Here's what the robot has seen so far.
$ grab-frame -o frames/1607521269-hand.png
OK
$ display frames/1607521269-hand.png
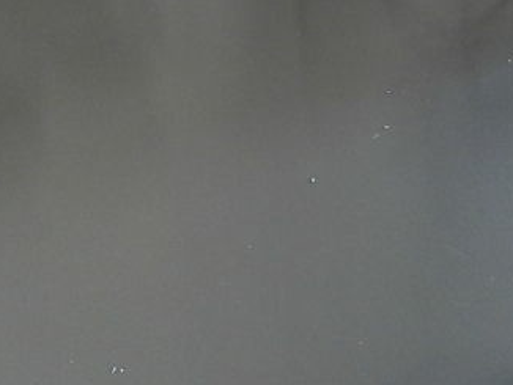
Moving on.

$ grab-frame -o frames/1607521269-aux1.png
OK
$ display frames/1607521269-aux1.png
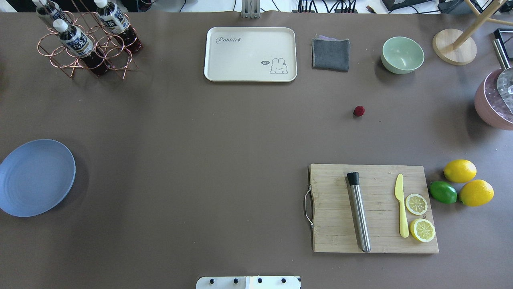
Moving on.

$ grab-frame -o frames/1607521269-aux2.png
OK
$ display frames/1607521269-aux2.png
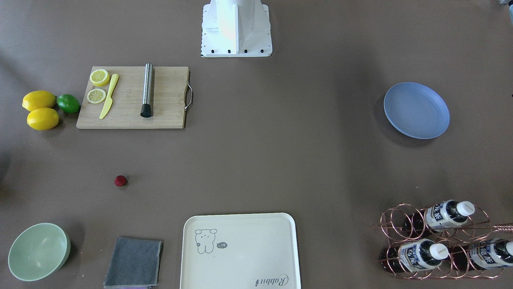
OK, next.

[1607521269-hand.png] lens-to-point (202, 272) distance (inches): 14.9
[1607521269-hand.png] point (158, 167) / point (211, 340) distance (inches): 3.7
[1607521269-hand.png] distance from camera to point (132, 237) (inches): 14.9
